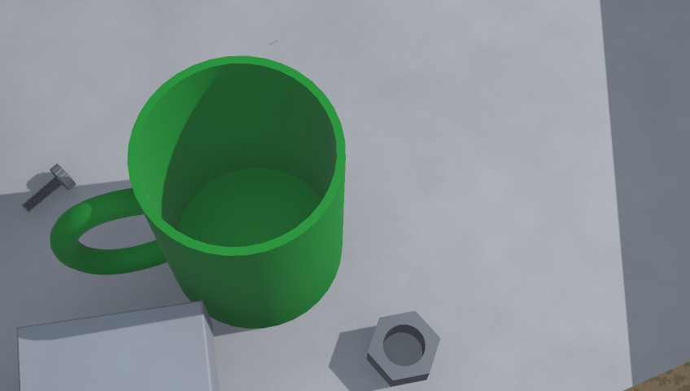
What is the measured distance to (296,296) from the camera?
39.1 cm

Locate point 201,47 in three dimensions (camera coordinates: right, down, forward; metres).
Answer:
(-0.066, -0.068, 0.465)

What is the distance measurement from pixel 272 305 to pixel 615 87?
0.190 metres

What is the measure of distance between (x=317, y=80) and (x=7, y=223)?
14.9 centimetres

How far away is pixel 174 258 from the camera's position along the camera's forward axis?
1.174ft

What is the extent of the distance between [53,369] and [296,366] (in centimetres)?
9.6

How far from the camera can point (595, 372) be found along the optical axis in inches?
16.26

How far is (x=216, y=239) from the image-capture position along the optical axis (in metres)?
0.427

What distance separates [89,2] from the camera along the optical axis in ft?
1.550

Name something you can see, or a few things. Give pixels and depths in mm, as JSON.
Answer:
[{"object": "nut", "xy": [411, 327], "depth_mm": 408}]

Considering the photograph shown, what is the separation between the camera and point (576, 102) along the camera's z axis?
1.501ft

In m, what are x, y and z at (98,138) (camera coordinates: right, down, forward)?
(-0.109, -0.025, 0.448)

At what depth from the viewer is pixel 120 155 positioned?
0.445 m

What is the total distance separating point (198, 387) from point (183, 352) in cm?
1.4

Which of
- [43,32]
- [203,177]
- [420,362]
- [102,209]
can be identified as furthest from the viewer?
[43,32]

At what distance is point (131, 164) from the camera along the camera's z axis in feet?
1.107

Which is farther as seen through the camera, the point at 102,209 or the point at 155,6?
the point at 155,6

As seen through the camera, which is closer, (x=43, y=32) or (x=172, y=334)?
(x=172, y=334)
